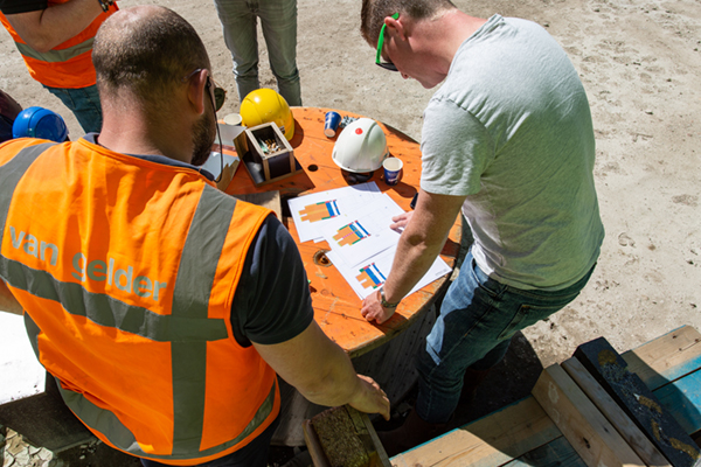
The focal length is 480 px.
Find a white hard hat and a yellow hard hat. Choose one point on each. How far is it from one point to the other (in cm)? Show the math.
White hard hat: at (360, 146), depth ≈ 164.6 cm
Yellow hard hat: at (268, 111), depth ≈ 174.1 cm
Gap across the image ≈ 36.6 cm
Depth gap = 174.1 - 164.6 = 9.5 cm
Total distance = sqrt(gap across the image^2 + depth gap^2) = sqrt(36.6^2 + 9.5^2) = 37.8 cm
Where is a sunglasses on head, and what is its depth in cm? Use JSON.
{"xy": [380, 49], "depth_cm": 125.3}
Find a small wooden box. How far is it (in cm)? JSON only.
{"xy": [266, 153], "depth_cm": 166.4}
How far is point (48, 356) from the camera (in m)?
1.068
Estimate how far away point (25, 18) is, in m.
1.631
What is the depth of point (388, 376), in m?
1.885
